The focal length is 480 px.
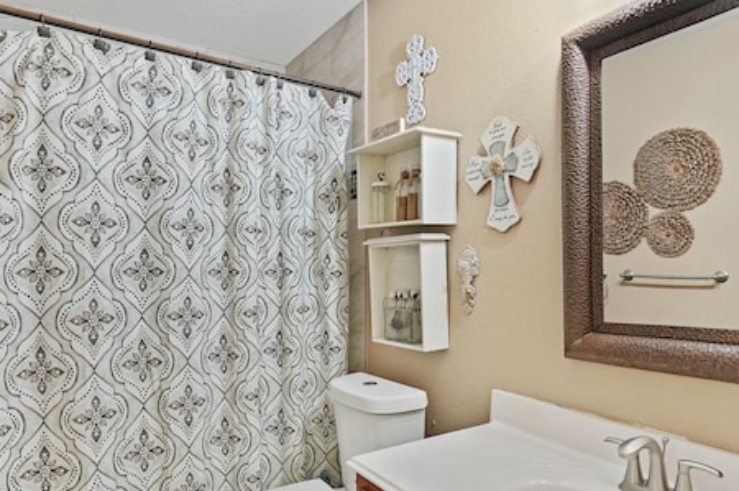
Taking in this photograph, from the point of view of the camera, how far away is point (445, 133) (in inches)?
62.9

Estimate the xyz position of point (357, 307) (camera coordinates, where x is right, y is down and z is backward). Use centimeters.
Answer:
(-6, 29, -215)

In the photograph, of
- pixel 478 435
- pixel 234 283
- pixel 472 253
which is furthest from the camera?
pixel 234 283

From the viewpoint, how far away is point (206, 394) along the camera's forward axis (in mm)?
1765

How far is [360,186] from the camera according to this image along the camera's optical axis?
6.30 feet

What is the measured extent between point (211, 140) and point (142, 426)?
3.50 ft

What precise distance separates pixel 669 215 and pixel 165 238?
1.54 meters

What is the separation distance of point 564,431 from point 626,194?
24.1 inches

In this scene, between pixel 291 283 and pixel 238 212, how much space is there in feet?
1.15

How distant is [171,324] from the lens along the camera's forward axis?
172cm

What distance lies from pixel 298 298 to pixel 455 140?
0.89 meters

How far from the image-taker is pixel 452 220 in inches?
63.6

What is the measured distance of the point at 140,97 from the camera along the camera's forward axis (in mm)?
1723

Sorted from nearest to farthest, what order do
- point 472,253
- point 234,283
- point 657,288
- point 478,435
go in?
1. point 657,288
2. point 478,435
3. point 472,253
4. point 234,283

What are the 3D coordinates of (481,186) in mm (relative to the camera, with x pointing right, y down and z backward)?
(353, -181, -1521)

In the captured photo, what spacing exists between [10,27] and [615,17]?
2.36 meters

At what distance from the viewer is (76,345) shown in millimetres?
1556

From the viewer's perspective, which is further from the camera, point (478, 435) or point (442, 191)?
point (442, 191)

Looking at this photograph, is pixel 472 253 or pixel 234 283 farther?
pixel 234 283

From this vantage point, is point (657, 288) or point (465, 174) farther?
point (465, 174)

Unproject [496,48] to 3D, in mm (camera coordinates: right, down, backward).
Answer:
(386, -592, -1501)

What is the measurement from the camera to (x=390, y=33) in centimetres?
197

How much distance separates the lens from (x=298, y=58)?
8.64ft
